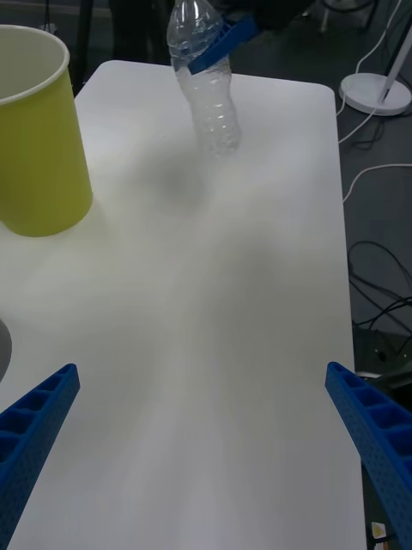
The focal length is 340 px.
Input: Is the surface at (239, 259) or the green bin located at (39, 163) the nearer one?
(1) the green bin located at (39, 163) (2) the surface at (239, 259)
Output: (1) the green bin located at (39, 163)
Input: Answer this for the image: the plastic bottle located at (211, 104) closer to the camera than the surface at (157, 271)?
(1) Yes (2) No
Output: (1) Yes
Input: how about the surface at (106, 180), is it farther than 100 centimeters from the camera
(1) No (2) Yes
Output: (1) No
